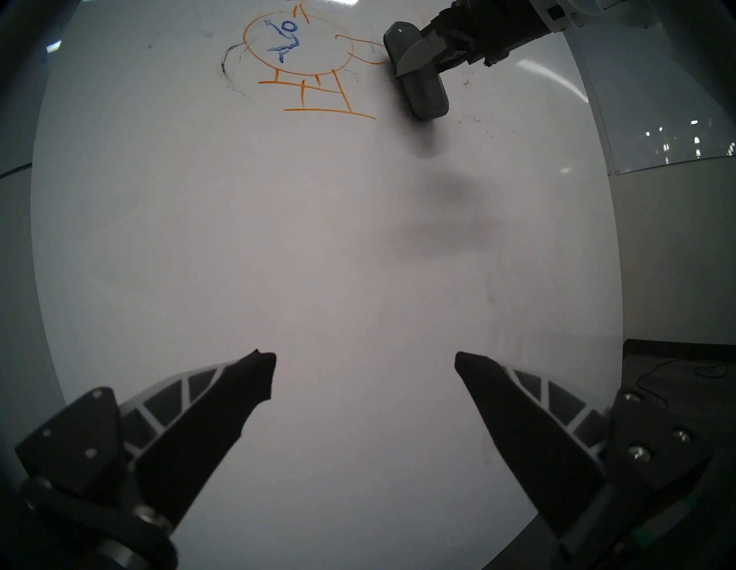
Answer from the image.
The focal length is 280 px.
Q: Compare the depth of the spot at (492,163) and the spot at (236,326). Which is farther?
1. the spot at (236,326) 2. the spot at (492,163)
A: 2. the spot at (492,163)
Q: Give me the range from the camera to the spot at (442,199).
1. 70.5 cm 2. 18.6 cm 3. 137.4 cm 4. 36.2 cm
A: 4. 36.2 cm
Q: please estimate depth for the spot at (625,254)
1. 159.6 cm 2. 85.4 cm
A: 1. 159.6 cm
